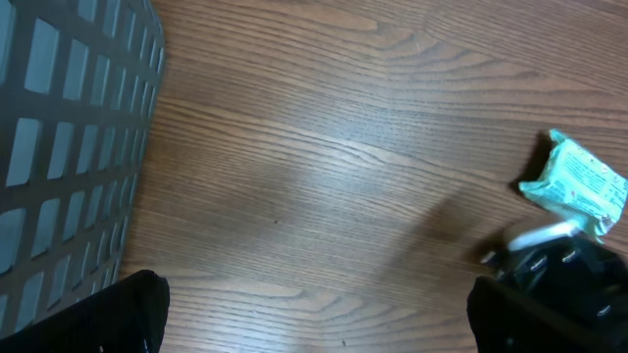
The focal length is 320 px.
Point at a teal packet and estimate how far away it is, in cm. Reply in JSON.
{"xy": [579, 190], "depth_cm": 33.1}
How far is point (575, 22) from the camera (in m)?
0.341
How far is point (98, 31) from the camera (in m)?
0.154
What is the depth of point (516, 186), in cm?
35.1
